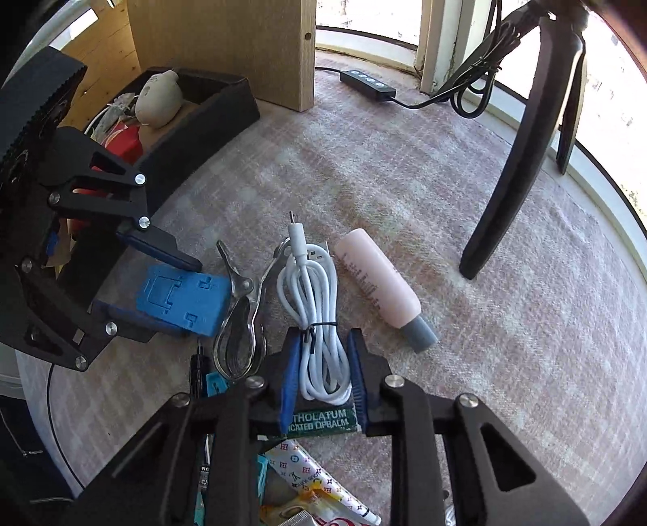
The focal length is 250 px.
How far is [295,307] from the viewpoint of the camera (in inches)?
5.21

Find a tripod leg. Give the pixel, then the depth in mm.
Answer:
(514, 162), 86 mm

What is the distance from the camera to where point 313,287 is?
118mm

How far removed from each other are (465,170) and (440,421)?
0.172 metres

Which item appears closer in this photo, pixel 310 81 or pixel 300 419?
pixel 300 419

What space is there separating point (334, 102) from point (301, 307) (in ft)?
0.627

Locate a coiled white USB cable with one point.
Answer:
(320, 308)

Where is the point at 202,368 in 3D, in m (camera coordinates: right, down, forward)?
(-0.070, 0.057, 0.123)

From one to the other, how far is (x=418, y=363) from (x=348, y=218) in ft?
0.313

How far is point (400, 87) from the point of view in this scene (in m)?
0.197

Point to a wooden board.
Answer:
(227, 45)

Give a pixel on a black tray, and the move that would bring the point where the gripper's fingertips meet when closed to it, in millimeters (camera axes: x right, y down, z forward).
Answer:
[210,117], offset (-93, -159, 29)

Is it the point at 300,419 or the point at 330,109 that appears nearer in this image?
the point at 300,419

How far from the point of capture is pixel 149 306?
13.8 cm

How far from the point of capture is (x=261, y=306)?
0.443 feet

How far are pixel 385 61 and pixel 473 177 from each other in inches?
7.15

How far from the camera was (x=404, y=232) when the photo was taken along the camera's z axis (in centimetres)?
14.5

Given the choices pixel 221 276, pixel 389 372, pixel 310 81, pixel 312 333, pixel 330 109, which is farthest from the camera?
pixel 330 109

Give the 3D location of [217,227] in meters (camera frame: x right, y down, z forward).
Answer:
(-0.075, -0.030, 0.162)

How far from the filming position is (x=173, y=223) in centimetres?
16.9

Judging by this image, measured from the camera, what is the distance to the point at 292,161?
0.174 metres
